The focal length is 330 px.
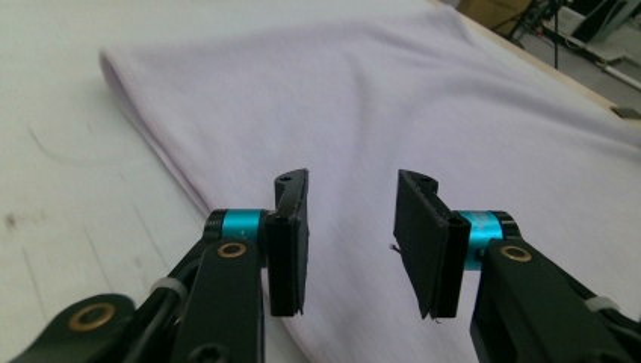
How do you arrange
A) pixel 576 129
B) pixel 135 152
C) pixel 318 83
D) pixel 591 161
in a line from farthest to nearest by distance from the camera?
pixel 576 129, pixel 591 161, pixel 318 83, pixel 135 152

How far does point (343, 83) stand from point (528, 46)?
2.770 metres

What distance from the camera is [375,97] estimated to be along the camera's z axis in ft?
0.844

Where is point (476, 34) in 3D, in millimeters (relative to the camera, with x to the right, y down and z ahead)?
(204, -193, 426)

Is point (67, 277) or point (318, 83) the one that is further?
point (318, 83)

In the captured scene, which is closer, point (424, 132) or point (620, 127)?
point (424, 132)

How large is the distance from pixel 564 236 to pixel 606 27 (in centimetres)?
333.0

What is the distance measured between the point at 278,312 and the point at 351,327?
0.224 feet

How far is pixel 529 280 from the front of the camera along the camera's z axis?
0.061m

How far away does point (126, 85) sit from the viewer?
0.649 ft

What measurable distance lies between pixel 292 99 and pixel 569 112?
0.947 feet

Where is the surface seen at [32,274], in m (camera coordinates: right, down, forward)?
(-0.106, 0.034, 0.119)

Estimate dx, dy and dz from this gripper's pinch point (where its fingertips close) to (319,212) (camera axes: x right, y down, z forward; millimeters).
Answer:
(-10, 9, 57)

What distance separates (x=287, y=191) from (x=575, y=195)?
24.5 cm

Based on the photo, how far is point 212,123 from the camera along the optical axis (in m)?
0.194

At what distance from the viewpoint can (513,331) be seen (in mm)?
57

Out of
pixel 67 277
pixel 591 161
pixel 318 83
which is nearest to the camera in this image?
pixel 67 277

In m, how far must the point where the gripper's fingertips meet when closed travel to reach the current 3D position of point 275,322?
0.058

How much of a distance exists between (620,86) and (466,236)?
321.6 cm

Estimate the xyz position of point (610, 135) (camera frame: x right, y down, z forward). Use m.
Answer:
(0.284, -0.045, 0.320)

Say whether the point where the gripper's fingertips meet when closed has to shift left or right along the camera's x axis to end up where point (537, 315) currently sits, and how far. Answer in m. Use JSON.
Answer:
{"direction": "right", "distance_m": 0.026}

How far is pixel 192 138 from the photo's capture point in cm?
18.3

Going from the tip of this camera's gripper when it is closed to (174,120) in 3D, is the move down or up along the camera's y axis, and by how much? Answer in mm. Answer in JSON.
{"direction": "up", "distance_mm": 43}

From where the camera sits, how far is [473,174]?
223mm

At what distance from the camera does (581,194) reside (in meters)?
0.240

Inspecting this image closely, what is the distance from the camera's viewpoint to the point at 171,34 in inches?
9.76
